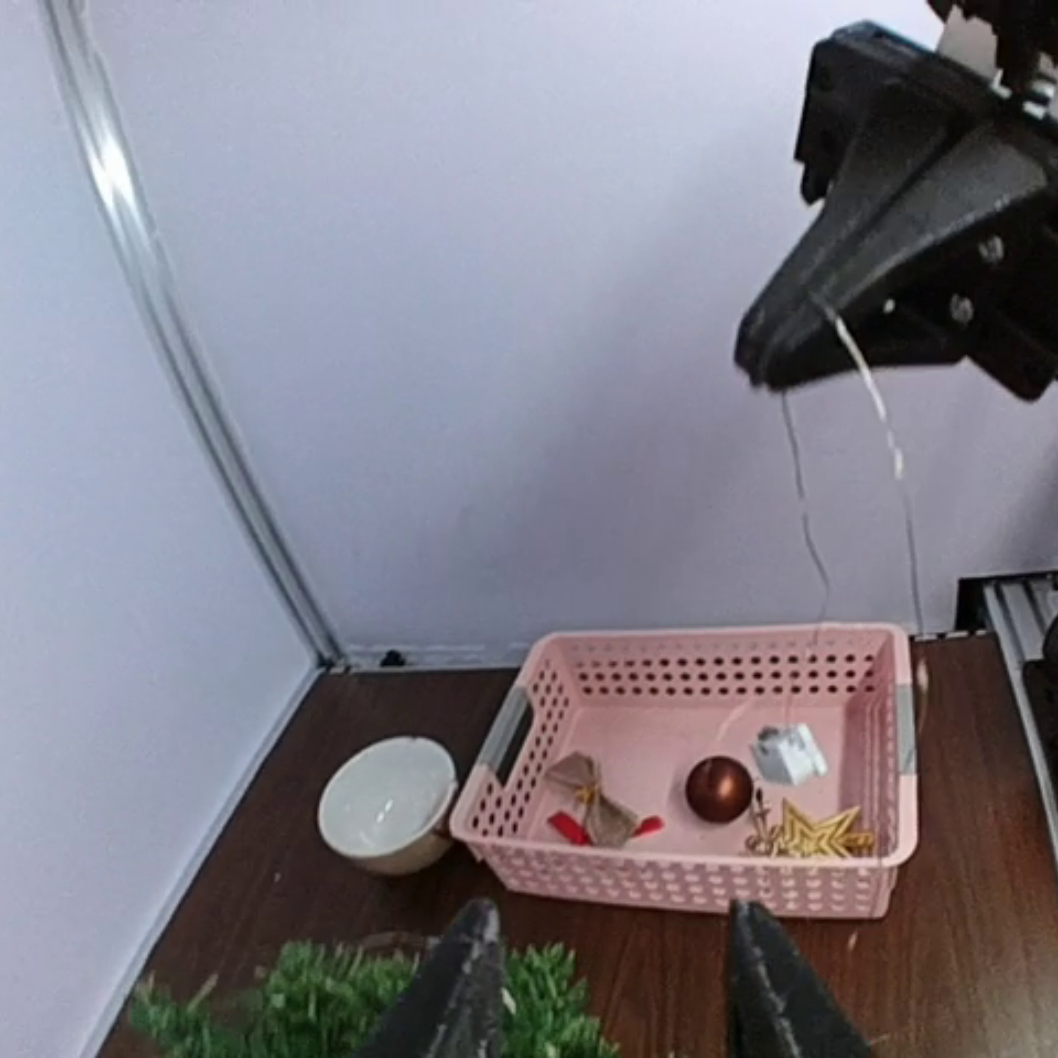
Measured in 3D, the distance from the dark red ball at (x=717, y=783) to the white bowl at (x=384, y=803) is 272 millimeters.
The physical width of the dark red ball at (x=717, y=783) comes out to 46 millimeters.
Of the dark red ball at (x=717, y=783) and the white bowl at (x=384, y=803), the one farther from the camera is the white bowl.
